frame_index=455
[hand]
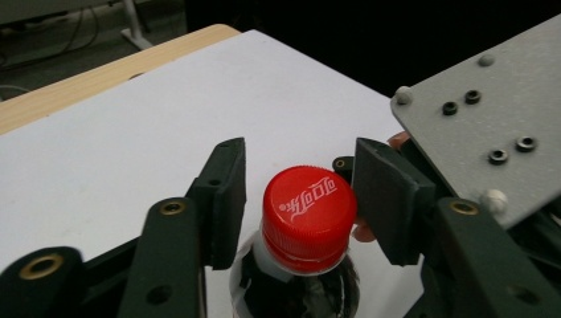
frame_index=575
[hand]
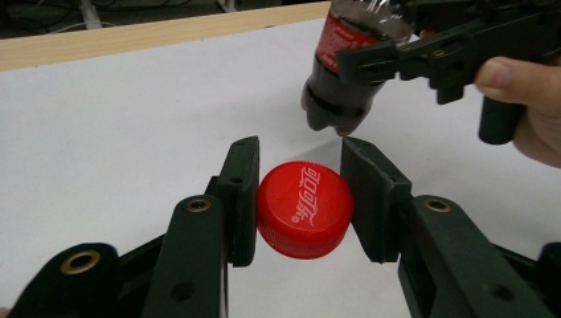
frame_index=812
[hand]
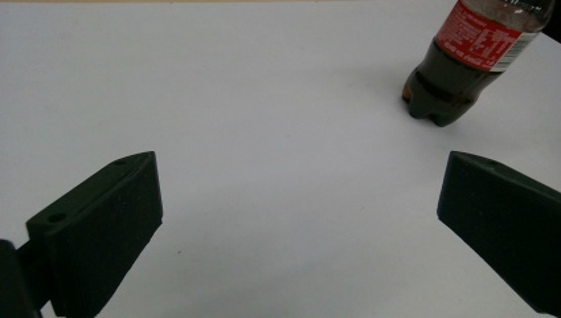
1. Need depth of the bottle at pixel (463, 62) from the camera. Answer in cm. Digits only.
22.6
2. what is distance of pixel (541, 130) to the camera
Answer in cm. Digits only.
30.4
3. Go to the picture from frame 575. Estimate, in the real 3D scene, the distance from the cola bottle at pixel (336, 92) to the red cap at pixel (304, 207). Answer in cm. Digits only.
15.8
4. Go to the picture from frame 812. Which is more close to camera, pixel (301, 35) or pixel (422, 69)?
pixel (422, 69)
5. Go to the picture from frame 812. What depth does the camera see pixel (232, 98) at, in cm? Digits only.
24.4
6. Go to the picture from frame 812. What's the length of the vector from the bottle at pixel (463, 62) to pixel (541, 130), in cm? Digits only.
16.2
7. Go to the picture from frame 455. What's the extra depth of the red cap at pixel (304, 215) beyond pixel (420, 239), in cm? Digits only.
2.1
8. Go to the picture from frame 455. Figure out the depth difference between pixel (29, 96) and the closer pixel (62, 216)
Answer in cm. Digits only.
11.9
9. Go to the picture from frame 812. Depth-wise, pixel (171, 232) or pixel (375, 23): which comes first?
pixel (171, 232)
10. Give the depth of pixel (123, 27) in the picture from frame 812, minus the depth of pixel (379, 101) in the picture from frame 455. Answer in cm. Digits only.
-20.7
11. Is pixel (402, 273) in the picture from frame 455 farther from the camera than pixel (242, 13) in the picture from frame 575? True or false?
false
